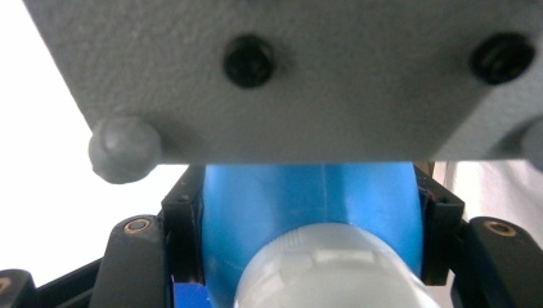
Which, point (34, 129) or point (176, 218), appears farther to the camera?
point (34, 129)

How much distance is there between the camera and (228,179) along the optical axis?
0.228 ft

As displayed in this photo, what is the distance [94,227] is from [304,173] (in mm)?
360

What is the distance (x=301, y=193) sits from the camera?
0.07 m

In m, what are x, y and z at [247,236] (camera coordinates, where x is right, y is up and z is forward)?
(-0.006, -0.019, 0.066)

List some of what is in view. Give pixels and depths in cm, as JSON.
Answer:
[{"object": "pale cap", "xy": [327, 272], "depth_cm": 5.2}]

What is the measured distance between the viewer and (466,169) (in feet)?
1.29

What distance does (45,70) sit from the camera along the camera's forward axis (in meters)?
0.32

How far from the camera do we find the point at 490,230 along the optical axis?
0.219ft

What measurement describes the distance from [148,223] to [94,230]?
331 mm

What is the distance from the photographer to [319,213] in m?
0.06

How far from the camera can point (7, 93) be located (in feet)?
1.04

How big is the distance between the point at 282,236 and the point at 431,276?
47 mm

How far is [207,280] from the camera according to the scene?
7.4 cm

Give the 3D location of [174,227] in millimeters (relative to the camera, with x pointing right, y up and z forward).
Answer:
(-26, -19, 74)

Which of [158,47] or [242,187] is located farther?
[242,187]

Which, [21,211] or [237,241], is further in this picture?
[21,211]

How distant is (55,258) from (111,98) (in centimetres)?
40.3
